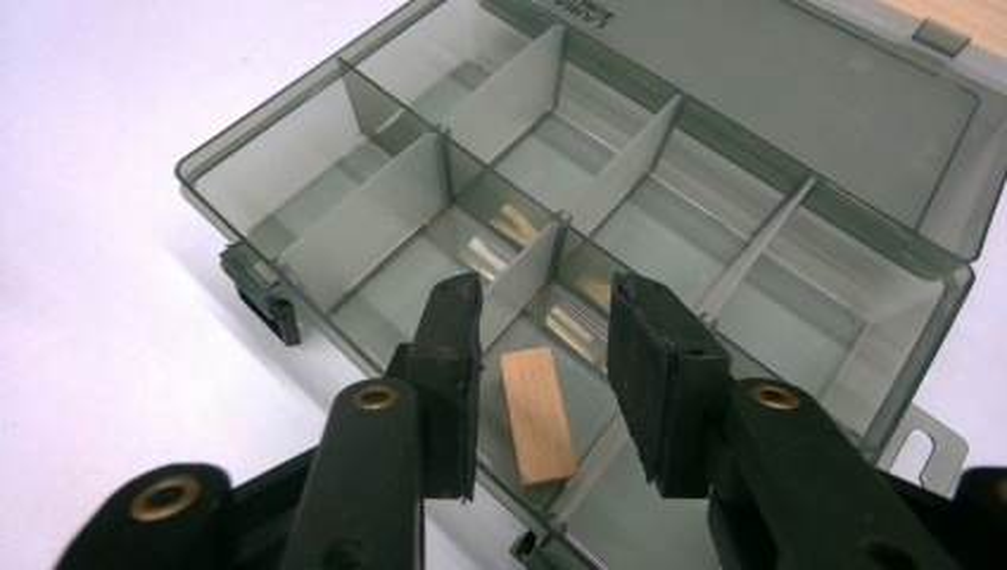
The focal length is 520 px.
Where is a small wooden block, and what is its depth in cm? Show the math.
Position in the image: (535, 412)
Opposite edges: (526, 350), (549, 481)
Apparent size = √((549 - 526)² + (481 - 350)²) = 133 px
Physical size ≈ 3.5 cm
Depth = focal length · physical size / apparent size = 520 · 3.5 / 133 = 13.7 cm
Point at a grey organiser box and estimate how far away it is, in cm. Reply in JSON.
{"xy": [742, 148], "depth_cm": 16.6}
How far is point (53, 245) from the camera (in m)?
0.186
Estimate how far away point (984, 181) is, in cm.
19.2
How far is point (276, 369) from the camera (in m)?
0.168
